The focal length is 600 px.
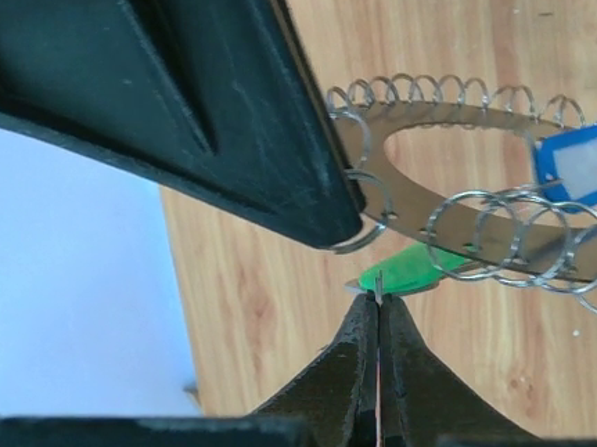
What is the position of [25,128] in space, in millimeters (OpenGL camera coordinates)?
(-50, 18, -120)

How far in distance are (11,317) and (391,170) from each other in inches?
21.99

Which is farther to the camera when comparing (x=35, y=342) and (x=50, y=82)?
(x=35, y=342)

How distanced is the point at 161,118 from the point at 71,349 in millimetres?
578

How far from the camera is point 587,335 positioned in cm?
30.1

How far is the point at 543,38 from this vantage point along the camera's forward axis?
28.8 cm

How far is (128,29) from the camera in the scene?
118mm

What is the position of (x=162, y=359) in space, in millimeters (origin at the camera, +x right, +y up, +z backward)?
(-151, -154, -703)

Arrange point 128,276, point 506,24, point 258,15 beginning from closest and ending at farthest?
point 258,15 → point 506,24 → point 128,276

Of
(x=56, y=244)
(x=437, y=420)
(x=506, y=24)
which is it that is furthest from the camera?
(x=56, y=244)

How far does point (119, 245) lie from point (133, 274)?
0.04m

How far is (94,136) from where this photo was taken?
0.12m

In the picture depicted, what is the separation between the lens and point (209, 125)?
0.410 feet

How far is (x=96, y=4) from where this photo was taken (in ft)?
0.39

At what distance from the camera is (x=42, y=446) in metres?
0.04

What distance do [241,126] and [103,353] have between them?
1.949 ft

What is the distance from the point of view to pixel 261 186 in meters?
0.13

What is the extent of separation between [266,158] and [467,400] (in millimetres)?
67

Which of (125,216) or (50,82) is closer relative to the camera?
(50,82)

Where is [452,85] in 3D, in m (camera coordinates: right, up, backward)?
(0.088, 0.080, -0.337)

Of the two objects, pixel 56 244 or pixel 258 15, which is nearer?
pixel 258 15

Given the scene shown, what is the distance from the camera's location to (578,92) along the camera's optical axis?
0.28 m

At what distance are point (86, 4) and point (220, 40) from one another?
25mm
